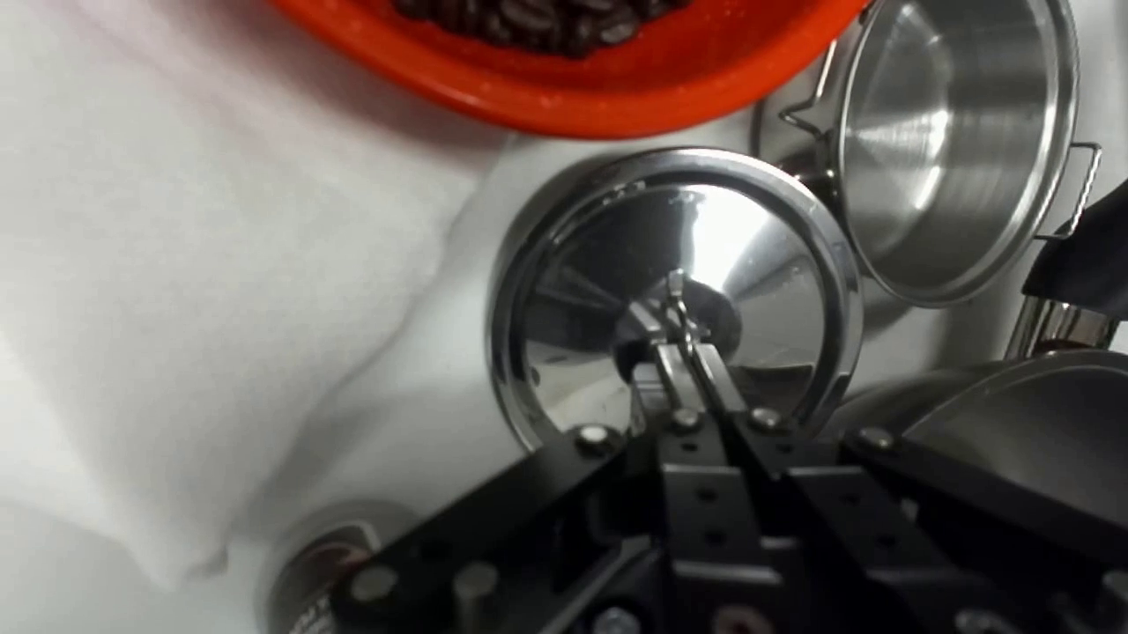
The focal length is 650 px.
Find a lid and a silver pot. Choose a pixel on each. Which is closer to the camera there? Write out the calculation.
Lid: at (699, 212), depth ≈ 16.6 cm
Silver pot: at (934, 168), depth ≈ 22.2 cm
Comparison: 16.6 < 22.2
Closer: lid
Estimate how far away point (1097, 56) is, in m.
0.260
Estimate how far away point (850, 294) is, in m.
0.180
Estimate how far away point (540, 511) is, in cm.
10.1
